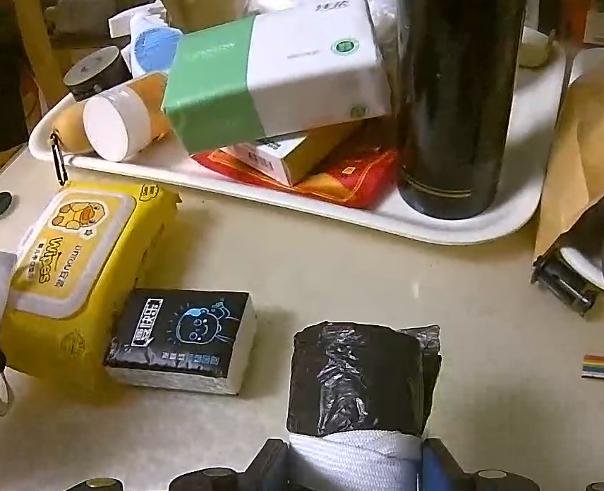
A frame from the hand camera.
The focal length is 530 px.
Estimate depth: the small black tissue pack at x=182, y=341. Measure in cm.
25.3 cm.

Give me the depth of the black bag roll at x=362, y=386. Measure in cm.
That's 13.5 cm.

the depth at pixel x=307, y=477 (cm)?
Looks like 12.5 cm.

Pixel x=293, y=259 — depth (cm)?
That's 31.4 cm.

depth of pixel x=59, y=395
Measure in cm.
Pixel x=59, y=395 sits about 27.6 cm away.

